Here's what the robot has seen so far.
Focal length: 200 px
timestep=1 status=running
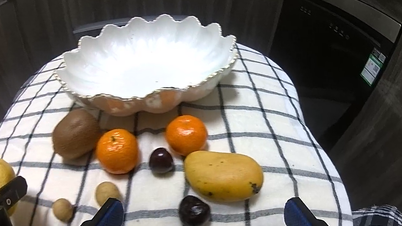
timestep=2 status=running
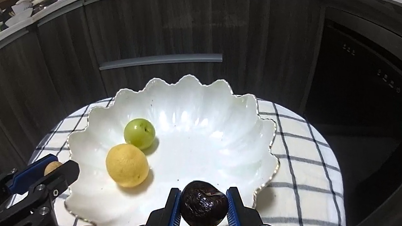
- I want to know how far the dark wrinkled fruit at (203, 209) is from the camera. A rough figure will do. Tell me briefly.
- That's 102 mm.
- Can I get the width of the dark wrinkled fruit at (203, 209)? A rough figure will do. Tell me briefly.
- That'd be about 29 mm.
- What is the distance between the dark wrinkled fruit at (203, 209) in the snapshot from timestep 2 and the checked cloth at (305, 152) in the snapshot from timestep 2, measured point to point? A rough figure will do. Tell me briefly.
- Just about 249 mm.
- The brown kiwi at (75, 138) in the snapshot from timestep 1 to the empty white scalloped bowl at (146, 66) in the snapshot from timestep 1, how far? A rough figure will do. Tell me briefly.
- approx 202 mm
